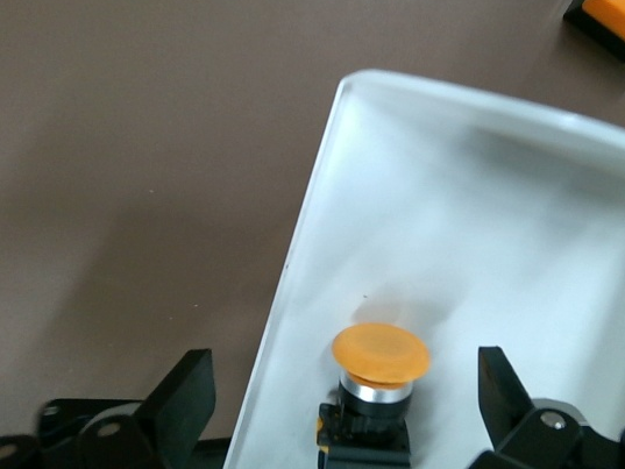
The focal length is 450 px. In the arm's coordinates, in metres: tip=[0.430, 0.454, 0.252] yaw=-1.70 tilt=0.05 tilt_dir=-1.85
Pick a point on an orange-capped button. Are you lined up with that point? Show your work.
Orange-capped button: pixel (381, 354)
Going straight down, the gripper lands at: (345, 350)
Error right in the image ≈ 0.012 m
Error up in the image ≈ -0.001 m
Image right, in the arm's axes = (cos(yaw), sin(yaw)) = (cos(-1.70), sin(-1.70)) = (-0.129, -0.992)
Image up, in the arm's axes = (-sin(yaw), cos(yaw)) = (0.992, -0.129)
Move = error right × image right + error up × image up = 0.012 × (-0.129, -0.992) + (-0.001) × (0.992, -0.129) = (-0.003, -0.012) m
New position = tip + move = (0.430, 0.454) + (-0.003, -0.012) = (0.427, 0.442) m
Distance to move = √((-0.003)² + (-0.012)²) = 0.012 m
Lined up (within 0.02 m)? 0.012 < 0.02, so yes
